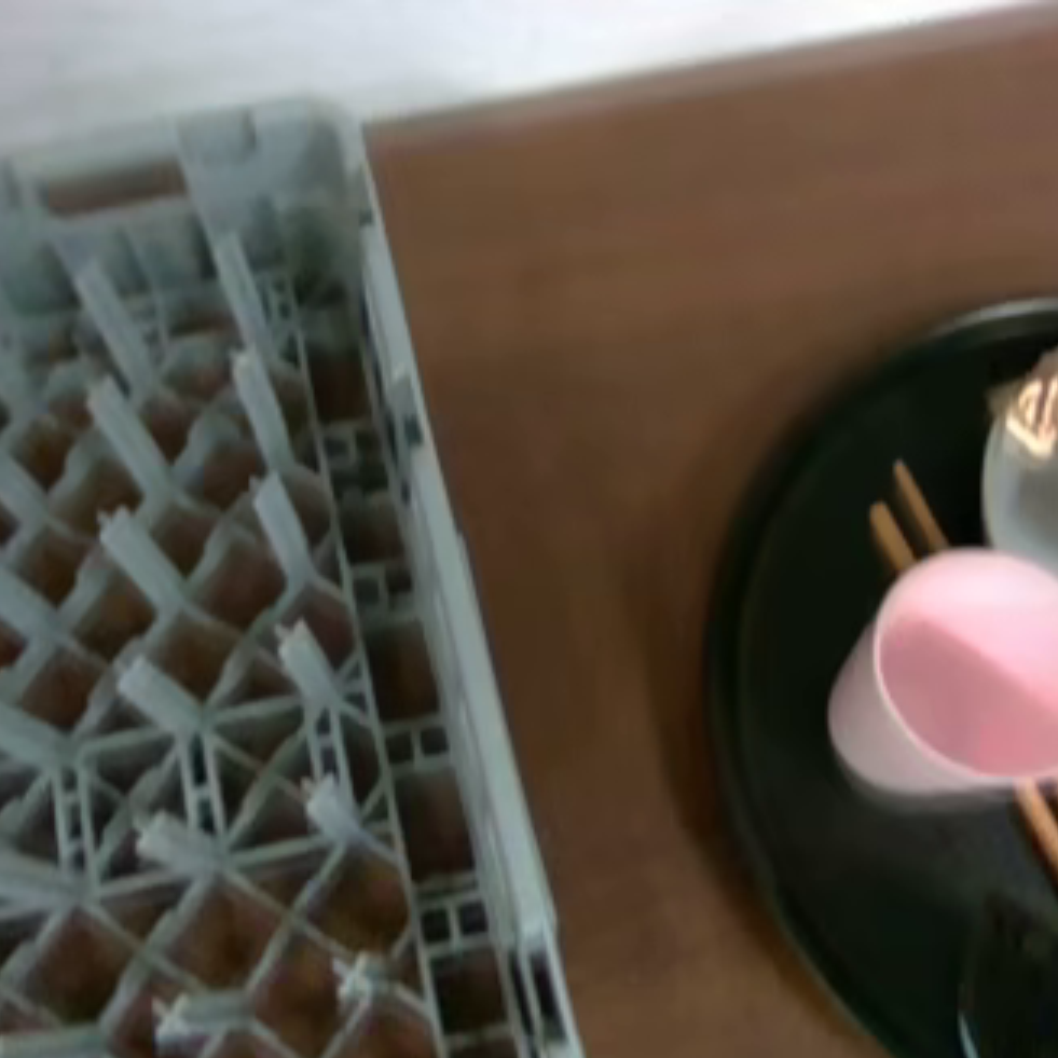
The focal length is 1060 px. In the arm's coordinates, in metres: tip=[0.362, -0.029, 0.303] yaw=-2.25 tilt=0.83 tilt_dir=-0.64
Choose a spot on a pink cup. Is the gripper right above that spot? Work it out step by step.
Pink cup: pixel (975, 681)
Spot straight below the gripper: (493, 986)
Offset right in the image ≈ 0.171 m
Offset up in the image ≈ 0.101 m
Image right, in the arm's axes = (cos(yaw), sin(yaw)) = (cos(-2.25), sin(-2.25)) = (-0.628, -0.778)
Image up, in the arm's axes = (-sin(yaw), cos(yaw)) = (0.778, -0.628)
Move = offset right × image right + offset up × image up = 0.171 × (-0.628, -0.778) + 0.101 × (0.778, -0.628) = (-0.029, -0.196) m
New position = tip + move = (0.362, -0.029) + (-0.029, -0.196) = (0.333, -0.225) m
Length of the move = √((-0.029)² + (-0.196)²) = 0.198 m
Lined up (within 0.02 m)? 0.198 ≥ 0.02, so no
